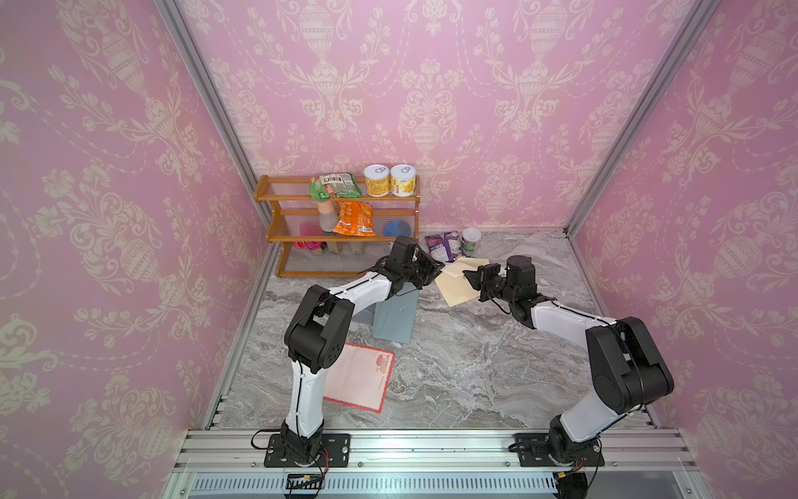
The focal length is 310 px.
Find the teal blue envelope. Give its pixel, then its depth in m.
(394, 319), 0.977 m
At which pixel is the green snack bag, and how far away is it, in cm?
(323, 188), 88.3 cm
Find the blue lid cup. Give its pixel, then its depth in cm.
(397, 228), 107.8 cm
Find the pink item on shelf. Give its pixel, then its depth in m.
(306, 229), 1.053 m
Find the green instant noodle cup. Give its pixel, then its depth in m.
(471, 236), 1.121 m
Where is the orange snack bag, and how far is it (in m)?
(355, 218), 0.999 m
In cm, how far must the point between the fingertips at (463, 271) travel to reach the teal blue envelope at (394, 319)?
26.7
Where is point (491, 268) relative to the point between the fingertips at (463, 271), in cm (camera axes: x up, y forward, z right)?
1.1, -8.8, 5.9
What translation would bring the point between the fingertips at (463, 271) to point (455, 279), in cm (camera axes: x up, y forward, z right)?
-3.3, 14.5, -0.2
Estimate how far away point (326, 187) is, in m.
0.884
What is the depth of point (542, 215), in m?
1.219
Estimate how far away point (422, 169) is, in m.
1.046
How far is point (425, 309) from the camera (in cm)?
100.6
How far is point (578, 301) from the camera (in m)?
1.023
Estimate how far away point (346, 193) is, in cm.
89.1
